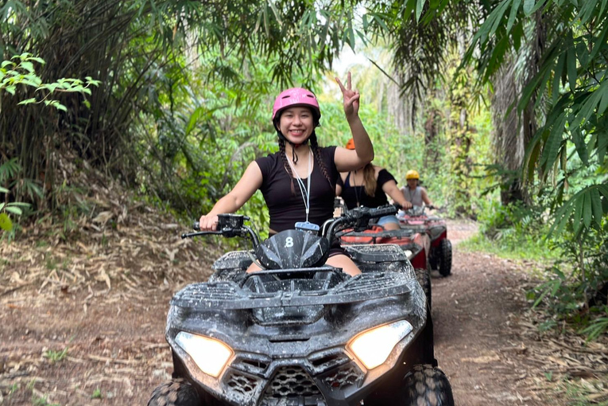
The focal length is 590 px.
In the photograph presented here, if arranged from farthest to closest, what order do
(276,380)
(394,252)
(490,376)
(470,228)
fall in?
(470,228)
(490,376)
(394,252)
(276,380)

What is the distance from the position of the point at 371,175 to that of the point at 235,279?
310 centimetres

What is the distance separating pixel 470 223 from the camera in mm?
18707

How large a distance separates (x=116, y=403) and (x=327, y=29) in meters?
2.85

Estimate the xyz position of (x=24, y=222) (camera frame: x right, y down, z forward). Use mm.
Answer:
(-2939, 205, 6232)

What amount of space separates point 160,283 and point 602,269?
4256mm

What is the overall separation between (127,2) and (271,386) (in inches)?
174

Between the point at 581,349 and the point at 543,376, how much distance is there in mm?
634

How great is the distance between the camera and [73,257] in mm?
6077

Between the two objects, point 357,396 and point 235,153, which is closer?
point 357,396

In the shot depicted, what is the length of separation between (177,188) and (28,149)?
8.64 feet

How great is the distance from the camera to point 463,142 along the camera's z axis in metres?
17.5

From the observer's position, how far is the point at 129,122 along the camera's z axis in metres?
7.19

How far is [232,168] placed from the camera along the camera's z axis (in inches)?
355

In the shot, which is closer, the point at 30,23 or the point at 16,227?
the point at 30,23

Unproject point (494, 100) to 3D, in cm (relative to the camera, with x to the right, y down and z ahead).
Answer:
(312, -167, 971)

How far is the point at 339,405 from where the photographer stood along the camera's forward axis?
1.92 metres

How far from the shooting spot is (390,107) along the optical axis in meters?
21.3

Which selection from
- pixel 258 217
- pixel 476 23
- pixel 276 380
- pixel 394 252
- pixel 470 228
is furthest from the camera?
pixel 470 228

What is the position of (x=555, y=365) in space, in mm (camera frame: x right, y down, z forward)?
(1770, 1142, 4169)

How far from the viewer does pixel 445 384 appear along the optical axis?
2.14 metres

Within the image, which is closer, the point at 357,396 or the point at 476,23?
the point at 357,396

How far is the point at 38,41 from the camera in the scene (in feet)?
16.9
